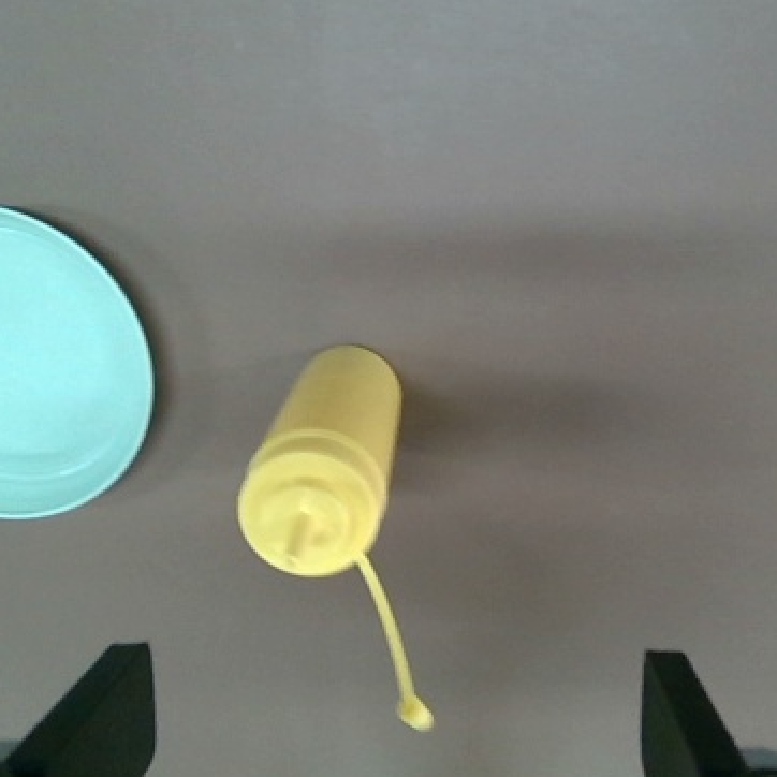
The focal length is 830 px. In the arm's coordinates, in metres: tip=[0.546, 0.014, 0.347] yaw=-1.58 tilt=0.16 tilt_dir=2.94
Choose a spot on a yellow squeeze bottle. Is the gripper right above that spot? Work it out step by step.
Yellow squeeze bottle: at (314, 494)
Where the gripper would land: (453, 303)
Error right in the picture ≈ -0.055 m
Error up in the picture ≈ -0.048 m
Picture right, in the arm's axes = (cos(yaw), sin(yaw)) = (cos(-1.58), sin(-1.58)) = (-0.009, -1.000)
Picture up, in the arm's axes = (-sin(yaw), cos(yaw)) = (1.000, -0.009)
Move = error right × picture right + error up × picture up = -0.055 × (-0.009, -1.000) + (-0.048) × (1.000, -0.009) = (-0.048, 0.055) m
Target = tip + move = (0.546, 0.014) + (-0.048, 0.055) = (0.498, 0.069) m
Distance to move = √((-0.048)² + 0.055²) = 0.073 m
Lined up (within 0.02 m)? 0.073 ≥ 0.02, so no
